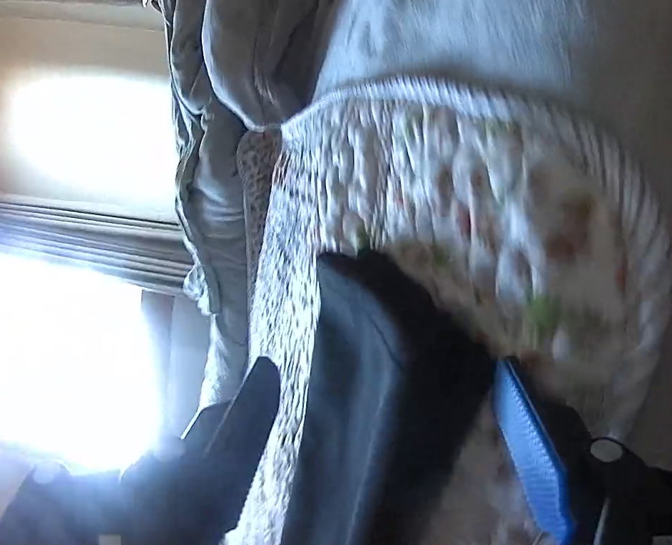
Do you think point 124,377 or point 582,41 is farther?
point 124,377

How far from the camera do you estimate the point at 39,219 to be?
1.905 meters

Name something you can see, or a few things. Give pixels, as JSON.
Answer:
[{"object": "pants", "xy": [377, 433]}, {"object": "bright window", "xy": [42, 355]}]

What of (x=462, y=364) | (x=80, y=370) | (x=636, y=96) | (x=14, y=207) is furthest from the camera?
(x=80, y=370)

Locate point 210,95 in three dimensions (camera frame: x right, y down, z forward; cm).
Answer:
(-24.0, -32.3, 75.2)

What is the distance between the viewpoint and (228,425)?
95mm

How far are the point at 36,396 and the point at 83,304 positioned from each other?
76.6 cm

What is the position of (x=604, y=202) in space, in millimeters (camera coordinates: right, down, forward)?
(65, -17, 92)

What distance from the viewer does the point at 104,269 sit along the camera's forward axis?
2032 millimetres

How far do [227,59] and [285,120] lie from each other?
0.124 meters

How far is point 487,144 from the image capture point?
13.0 centimetres

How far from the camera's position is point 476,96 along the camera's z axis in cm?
13.8

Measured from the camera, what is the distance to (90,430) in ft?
7.944

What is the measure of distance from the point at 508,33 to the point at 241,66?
493 mm

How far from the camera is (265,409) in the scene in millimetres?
112

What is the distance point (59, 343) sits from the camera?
226.2cm

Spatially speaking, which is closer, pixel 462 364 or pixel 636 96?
pixel 636 96

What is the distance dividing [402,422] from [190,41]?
0.836 meters
